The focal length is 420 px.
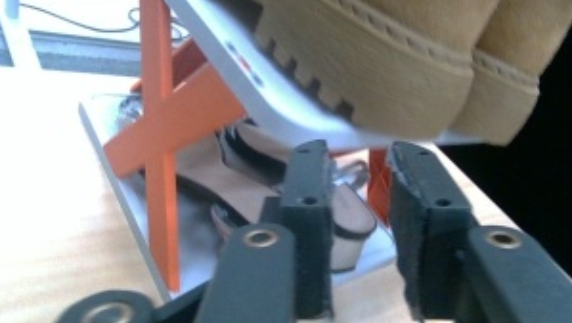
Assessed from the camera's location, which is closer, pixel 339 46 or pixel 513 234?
pixel 513 234

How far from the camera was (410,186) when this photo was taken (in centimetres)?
9.2

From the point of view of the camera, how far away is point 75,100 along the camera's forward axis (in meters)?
0.401

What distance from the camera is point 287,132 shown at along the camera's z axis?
18.0 centimetres

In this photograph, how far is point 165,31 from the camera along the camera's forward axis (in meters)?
0.257

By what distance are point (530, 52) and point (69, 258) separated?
30.5 centimetres

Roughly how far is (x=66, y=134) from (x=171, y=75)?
0.153 metres

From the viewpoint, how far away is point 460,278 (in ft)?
0.260

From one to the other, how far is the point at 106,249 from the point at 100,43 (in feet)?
5.296

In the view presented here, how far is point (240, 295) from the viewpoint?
0.062m

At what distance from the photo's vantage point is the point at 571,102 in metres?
1.076

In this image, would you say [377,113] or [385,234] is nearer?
[377,113]

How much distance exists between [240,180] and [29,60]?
133.6cm

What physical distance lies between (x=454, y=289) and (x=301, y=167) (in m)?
0.044

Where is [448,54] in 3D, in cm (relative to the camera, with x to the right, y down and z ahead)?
(7.2, -4.7, 17.8)

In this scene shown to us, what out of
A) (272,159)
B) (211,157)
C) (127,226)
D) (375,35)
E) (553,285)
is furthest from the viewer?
(272,159)

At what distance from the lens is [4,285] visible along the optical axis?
0.827ft

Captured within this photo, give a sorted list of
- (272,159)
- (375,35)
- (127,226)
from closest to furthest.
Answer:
(375,35)
(127,226)
(272,159)

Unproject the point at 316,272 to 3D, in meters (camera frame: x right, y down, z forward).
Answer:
(0.006, 0.023, 0.085)

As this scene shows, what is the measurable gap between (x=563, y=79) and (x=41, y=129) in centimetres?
124.5

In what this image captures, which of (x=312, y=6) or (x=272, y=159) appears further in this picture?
(x=272, y=159)

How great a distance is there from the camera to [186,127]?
24.8 cm

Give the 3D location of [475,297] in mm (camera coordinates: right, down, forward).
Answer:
(34, 25, 71)
